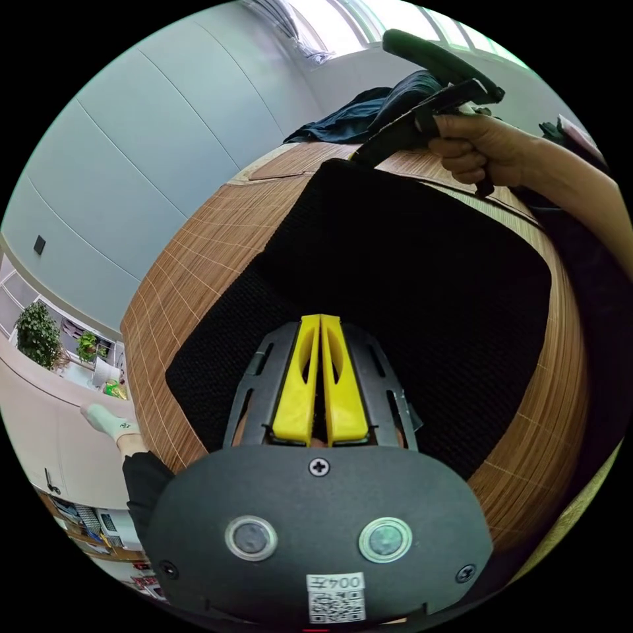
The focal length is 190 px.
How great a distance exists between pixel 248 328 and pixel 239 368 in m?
0.041

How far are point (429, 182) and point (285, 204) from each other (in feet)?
1.110

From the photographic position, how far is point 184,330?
0.352 m

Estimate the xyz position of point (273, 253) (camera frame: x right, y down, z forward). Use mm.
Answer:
(-52, -77, 198)

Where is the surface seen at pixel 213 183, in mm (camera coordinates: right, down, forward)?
(-850, -1108, 1100)

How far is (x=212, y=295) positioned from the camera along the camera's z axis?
35.8 centimetres

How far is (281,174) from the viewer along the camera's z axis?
20.97 inches

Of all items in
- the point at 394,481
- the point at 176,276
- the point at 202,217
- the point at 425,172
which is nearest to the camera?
the point at 394,481

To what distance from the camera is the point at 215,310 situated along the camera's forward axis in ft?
0.672

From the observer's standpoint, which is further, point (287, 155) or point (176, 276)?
point (287, 155)

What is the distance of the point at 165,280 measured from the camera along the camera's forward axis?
0.523 m

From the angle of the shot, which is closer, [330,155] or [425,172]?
[425,172]

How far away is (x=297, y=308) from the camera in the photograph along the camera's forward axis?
0.559 ft

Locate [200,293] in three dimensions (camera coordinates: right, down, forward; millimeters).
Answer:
(-277, -66, 381)

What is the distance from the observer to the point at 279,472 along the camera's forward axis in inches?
1.71

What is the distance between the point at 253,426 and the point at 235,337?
0.438 feet

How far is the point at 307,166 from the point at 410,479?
730 millimetres

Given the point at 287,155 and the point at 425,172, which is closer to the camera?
the point at 425,172

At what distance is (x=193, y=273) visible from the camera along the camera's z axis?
17.50 inches

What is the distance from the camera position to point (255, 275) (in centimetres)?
20.1

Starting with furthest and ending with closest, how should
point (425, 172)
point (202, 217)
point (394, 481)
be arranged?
1. point (202, 217)
2. point (425, 172)
3. point (394, 481)

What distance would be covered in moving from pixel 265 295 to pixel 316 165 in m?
0.555

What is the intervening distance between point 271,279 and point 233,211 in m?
0.528
